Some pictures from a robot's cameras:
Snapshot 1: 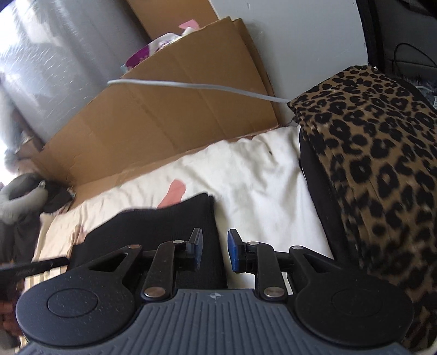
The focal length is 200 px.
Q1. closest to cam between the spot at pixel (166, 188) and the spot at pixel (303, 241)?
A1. spot at pixel (303, 241)

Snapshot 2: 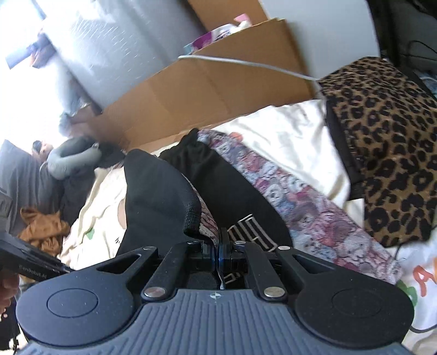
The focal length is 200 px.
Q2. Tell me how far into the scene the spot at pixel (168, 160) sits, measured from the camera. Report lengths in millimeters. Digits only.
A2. 487

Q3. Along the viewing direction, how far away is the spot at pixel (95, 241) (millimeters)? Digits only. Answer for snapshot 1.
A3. 275

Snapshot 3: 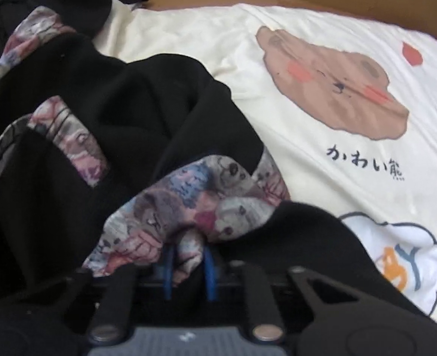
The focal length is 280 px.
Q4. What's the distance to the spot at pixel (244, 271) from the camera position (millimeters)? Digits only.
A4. 89

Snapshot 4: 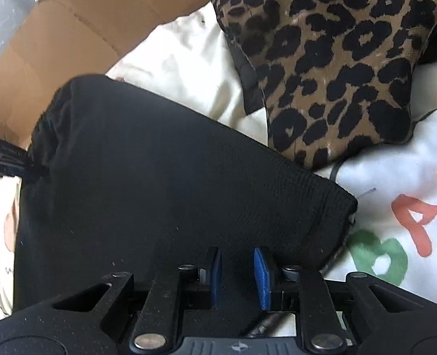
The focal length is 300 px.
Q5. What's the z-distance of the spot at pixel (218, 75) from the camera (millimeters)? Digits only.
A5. 259

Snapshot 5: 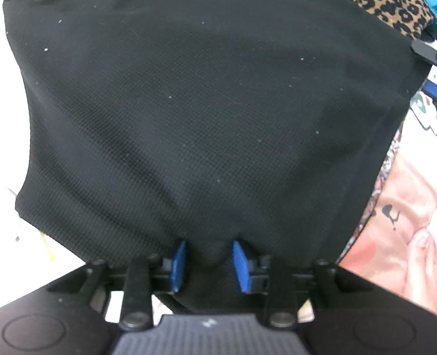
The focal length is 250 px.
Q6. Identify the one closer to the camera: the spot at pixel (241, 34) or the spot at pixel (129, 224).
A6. spot at pixel (129, 224)

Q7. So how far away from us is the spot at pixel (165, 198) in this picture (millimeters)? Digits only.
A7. 130

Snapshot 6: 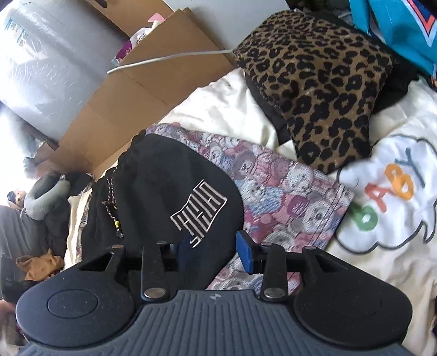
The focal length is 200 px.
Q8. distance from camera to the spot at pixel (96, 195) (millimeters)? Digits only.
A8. 546

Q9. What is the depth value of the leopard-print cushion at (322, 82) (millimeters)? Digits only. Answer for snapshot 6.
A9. 203

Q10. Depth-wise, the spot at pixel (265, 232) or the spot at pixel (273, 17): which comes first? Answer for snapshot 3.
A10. spot at pixel (265, 232)

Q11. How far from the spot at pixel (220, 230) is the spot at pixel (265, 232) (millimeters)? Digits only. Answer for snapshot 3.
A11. 25

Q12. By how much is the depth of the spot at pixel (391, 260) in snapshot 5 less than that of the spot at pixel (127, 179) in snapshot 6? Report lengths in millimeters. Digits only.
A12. 311

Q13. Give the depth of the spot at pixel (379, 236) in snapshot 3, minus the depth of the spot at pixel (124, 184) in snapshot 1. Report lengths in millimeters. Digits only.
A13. -244

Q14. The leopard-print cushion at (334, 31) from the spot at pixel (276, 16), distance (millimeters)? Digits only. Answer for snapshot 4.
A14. 41

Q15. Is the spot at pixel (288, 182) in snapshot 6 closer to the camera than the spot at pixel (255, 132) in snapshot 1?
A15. Yes

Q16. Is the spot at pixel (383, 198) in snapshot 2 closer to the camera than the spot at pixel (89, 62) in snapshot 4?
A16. Yes

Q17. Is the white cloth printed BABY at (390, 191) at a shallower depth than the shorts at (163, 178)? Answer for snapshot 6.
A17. Yes

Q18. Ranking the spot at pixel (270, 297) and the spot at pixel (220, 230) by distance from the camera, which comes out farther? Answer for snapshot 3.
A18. spot at pixel (220, 230)

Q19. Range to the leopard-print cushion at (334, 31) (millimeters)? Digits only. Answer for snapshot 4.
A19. 167

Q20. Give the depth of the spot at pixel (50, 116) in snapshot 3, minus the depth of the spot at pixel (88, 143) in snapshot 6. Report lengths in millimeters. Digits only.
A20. -544

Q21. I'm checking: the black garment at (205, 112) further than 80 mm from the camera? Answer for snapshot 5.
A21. Yes

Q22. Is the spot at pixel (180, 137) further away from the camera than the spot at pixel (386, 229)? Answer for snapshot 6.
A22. Yes

